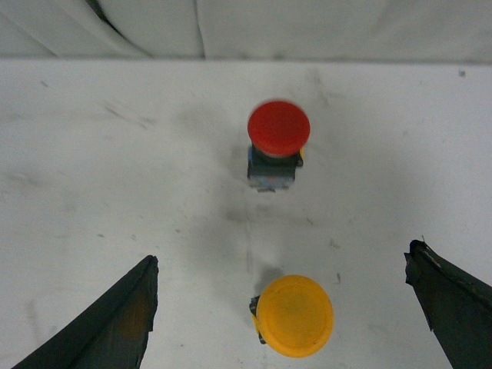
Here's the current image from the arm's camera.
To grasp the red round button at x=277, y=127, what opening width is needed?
Best guess: 3.7 centimeters.
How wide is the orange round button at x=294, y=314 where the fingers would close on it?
My estimate is 3.7 centimeters.
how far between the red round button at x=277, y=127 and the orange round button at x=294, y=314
It comes to 10.5 centimeters.
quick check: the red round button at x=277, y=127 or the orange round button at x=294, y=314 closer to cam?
The orange round button is closer.
